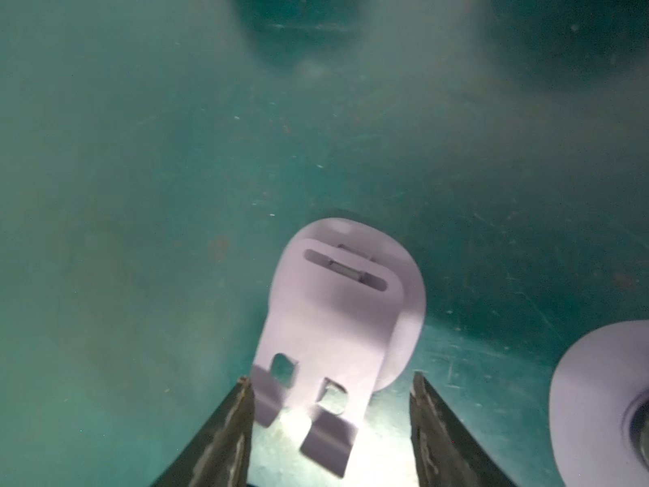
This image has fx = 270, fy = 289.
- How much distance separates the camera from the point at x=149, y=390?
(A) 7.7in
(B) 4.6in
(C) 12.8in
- A
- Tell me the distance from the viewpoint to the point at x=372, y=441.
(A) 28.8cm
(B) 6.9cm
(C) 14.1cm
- C
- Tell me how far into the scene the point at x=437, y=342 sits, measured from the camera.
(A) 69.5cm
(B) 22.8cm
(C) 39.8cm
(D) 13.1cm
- D
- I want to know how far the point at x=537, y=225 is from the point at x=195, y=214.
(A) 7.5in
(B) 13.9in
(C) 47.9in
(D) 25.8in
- A
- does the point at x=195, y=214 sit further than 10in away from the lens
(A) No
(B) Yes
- A
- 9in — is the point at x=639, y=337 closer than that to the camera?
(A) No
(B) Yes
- B
